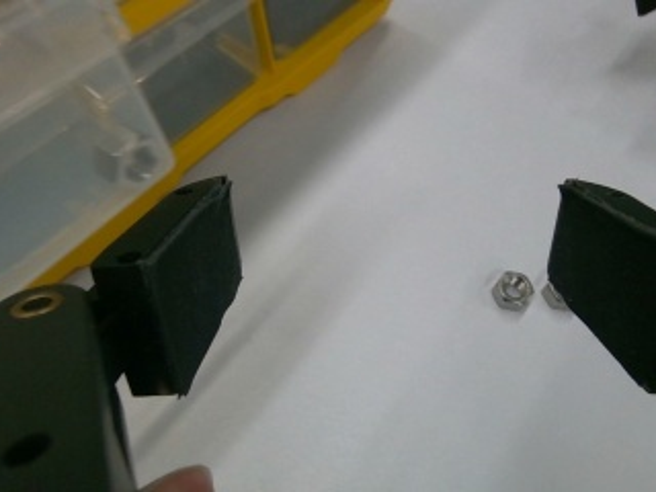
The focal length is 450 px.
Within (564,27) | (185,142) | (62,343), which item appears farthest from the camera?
(564,27)

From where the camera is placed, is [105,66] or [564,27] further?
[564,27]

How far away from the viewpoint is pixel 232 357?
26.3 centimetres

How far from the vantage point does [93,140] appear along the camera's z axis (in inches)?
6.16

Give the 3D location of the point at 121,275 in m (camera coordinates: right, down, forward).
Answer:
(-0.033, 0.005, 0.075)

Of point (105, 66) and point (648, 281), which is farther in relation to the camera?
point (105, 66)

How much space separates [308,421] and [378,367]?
1.89 inches

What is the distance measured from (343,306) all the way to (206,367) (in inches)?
3.40

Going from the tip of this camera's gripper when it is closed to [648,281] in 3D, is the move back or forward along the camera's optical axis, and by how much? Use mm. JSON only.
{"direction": "back", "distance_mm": 33}

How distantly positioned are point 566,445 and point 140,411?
234 mm

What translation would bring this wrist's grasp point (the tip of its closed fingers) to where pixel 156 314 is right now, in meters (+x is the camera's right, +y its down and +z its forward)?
(-0.043, 0.016, -0.029)

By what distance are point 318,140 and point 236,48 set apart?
0.083 metres

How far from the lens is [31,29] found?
0.362 feet

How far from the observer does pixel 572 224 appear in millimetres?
94

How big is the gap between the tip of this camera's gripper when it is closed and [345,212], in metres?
0.199

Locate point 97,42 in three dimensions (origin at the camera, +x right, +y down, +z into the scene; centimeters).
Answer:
(-6.0, -5.4, 12.2)

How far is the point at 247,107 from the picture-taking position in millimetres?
328

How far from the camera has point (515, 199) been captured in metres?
0.303

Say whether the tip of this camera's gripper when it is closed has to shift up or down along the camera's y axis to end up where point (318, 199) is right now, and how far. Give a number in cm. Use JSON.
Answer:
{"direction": "up", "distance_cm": 2.7}

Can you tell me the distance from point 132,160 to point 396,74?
260 millimetres

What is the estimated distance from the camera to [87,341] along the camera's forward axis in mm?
66

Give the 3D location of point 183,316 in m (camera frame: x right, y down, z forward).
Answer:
(-0.026, 0.013, 0.084)

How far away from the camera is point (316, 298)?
27.7 cm

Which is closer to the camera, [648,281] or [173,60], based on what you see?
[648,281]

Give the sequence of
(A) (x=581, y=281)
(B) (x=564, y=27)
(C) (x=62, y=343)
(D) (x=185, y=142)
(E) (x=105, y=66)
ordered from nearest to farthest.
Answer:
(C) (x=62, y=343)
(A) (x=581, y=281)
(E) (x=105, y=66)
(D) (x=185, y=142)
(B) (x=564, y=27)

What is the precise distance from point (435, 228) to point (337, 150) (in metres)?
0.095

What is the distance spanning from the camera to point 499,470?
0.227 m
